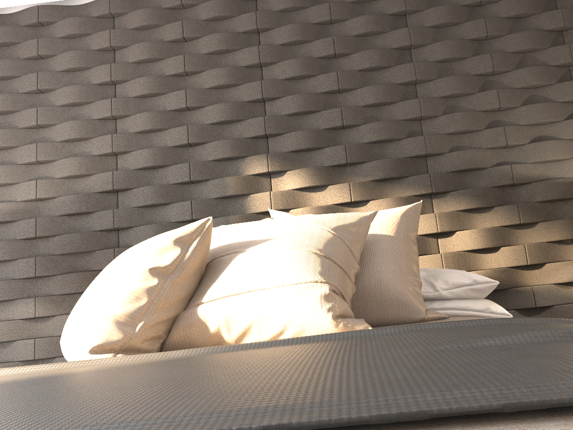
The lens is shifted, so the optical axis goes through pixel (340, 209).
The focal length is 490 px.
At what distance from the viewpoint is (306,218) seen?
1.58 m

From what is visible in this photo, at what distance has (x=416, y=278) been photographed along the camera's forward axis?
1711 millimetres

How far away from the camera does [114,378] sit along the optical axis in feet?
2.53

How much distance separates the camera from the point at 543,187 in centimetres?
241

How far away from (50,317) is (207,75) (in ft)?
4.75

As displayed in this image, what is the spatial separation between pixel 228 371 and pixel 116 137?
7.17ft

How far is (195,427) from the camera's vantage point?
17.8 inches

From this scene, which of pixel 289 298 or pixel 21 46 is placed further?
pixel 21 46

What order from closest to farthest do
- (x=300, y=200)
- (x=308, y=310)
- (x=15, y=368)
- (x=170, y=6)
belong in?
(x=15, y=368), (x=308, y=310), (x=300, y=200), (x=170, y=6)

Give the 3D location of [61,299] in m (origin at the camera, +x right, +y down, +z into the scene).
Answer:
(-1.38, 0.44, 2.44)

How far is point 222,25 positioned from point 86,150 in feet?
3.23

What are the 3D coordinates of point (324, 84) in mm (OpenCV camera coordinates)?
(-85, -655, 2564)

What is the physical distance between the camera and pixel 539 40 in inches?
100

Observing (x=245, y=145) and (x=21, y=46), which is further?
(x=21, y=46)

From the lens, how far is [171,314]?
134cm

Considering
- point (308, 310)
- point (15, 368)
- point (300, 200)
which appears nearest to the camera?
point (15, 368)

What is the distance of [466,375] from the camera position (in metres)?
0.53

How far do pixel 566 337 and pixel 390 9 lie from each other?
7.50ft

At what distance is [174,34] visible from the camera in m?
2.65

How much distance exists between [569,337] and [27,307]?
2.54m

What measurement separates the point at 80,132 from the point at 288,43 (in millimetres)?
1181

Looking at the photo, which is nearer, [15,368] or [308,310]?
[15,368]

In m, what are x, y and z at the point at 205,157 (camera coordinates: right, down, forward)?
(-0.70, -0.27, 2.54)
